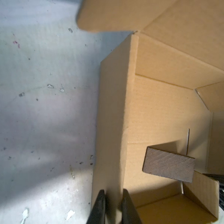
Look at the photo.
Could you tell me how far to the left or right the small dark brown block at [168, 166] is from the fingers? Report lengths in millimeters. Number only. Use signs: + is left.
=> -72
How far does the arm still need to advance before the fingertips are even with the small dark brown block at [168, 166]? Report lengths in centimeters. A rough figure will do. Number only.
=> 6
